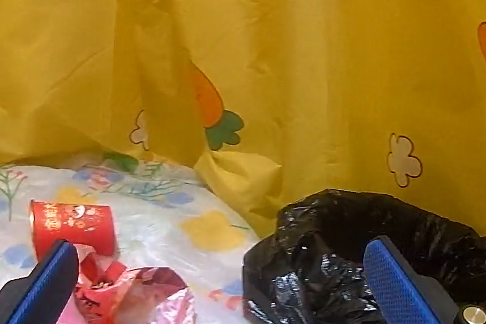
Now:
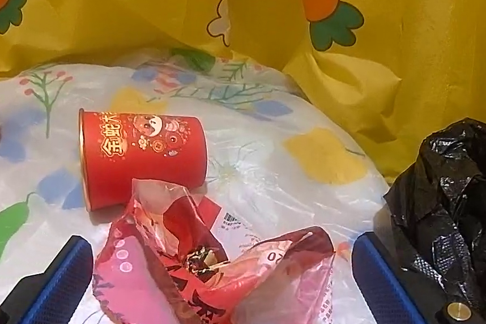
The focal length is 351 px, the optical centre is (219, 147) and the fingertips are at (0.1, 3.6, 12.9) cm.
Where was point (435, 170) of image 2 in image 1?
[280, 232]
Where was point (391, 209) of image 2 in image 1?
[246, 262]
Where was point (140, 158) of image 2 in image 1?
[69, 232]
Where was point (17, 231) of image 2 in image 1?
out of view
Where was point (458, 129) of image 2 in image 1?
[314, 199]
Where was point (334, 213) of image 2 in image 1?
[213, 270]
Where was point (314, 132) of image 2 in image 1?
[207, 214]
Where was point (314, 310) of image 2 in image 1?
out of view
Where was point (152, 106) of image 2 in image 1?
[84, 199]
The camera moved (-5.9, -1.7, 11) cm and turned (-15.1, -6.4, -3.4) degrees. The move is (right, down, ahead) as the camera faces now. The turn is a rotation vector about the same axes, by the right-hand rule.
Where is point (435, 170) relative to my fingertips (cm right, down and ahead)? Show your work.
In image 1: (280, 232)
Lens distortion: too large to triangulate
Depth by eye ≈ 20.7 cm
Right of the camera ≈ 14.8 cm
Down from the camera ≈ 1.6 cm
From the fingertips = (right, down, depth) − fingertips = (14.8, 1.6, 20.7) − (0.1, 3.6, 12.9) = (14.7, -2.0, 7.8) cm
Between the fingers? no
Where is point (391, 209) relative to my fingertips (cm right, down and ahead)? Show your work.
In image 1: (246, 262)
Lens distortion: too large to triangulate
Depth by eye ≈ 21.1 cm
Right of the camera ≈ 11.5 cm
Down from the camera ≈ 4.1 cm
From the fingertips = (right, down, depth) − fingertips = (11.5, 4.1, 21.1) − (0.1, 3.6, 12.9) = (11.4, 0.5, 8.2) cm
Between the fingers? no
